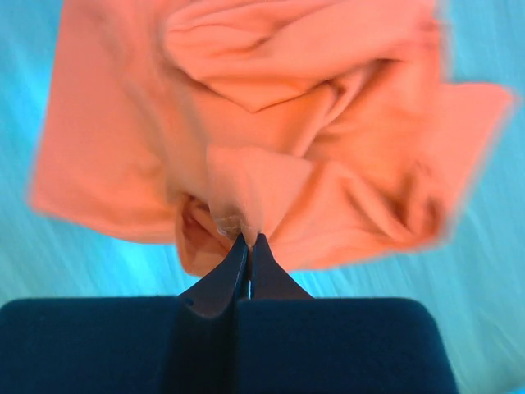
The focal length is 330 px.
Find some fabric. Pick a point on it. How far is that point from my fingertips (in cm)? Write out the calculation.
Where the fingertips would meet: pixel (252, 241), depth: about 14.9 cm
Fabric: pixel (303, 123), depth: about 23.5 cm
Forward = object depth - fingertip depth = 23.5 - 14.9 = 8.6 cm
Right of the fingertips: about 3.4 cm
Down from the fingertips: about -7.4 cm
Straight-line distance = sqrt(forward^2 + right^2 + down^2) = sqrt(8.6^2 + 3.4^2 + (-7.4)^2) = 11.8 cm
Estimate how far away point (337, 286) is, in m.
0.313
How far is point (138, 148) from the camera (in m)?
0.241
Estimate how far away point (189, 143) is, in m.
0.229
